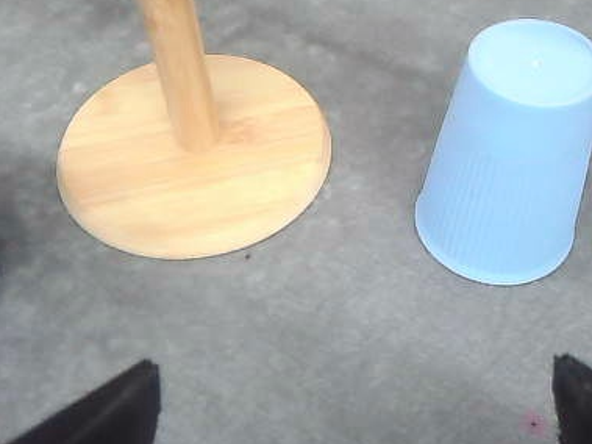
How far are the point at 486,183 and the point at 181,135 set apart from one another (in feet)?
0.548

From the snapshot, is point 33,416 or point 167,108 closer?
point 33,416

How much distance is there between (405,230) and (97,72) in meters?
0.227

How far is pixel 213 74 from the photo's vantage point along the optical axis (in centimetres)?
43.4

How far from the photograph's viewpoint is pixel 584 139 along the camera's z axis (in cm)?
29.3

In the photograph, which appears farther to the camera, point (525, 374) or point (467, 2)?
point (467, 2)

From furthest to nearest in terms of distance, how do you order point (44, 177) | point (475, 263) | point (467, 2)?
point (467, 2) → point (44, 177) → point (475, 263)

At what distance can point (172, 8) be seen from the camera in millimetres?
320

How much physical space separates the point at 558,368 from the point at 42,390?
0.861 feet

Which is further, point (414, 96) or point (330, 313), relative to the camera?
point (414, 96)

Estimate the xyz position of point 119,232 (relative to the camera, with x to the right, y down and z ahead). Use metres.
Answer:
(-0.089, 0.005, 0.368)

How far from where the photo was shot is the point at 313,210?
1.252 feet

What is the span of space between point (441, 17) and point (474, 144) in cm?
21.5

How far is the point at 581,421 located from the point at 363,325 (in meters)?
0.230

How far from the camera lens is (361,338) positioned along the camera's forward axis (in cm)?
33.2

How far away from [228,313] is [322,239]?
6.2 cm

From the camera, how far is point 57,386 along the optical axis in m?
0.327

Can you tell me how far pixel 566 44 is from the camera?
0.953ft

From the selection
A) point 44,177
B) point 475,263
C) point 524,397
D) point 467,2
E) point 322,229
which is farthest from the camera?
point 467,2

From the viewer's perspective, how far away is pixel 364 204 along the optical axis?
38.2cm

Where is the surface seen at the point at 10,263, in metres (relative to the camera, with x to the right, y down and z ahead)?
(-0.143, 0.021, 0.371)

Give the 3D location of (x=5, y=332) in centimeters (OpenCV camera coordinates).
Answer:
(-13.5, 5.1, 34.6)

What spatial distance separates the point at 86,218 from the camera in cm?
37.5
